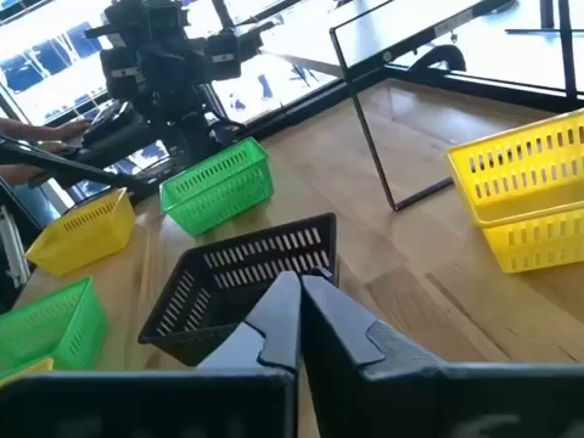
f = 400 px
The spot at pixel 486,338 nearer to the lens than the spot at pixel 117,288? Return a boolean.
Answer:
True
How far does the camera sit from the spot at pixel 439,234? I need it in m.
Answer:
0.345
Length of the straight line joining the spot at pixel 62,100 and the spot at pixel 434,48? I need it in m.
Answer:
2.236
What's the 3D distance the spot at pixel 295,153 to the spot at pixel 486,338? I need it in m.
Answer:
0.438
Tell me how far into the scene the spot at pixel 295,153 sits, measured from the camera. I need it in m.
Answer:
0.632
Using depth, how far is the spot at pixel 385,290 from the spot at pixel 439,234? I need it in m.
Answer:
0.075
Identify whichever of the spot at pixel 385,290 and the spot at pixel 62,100 lies farther from the camera.
Answer:
spot at pixel 62,100
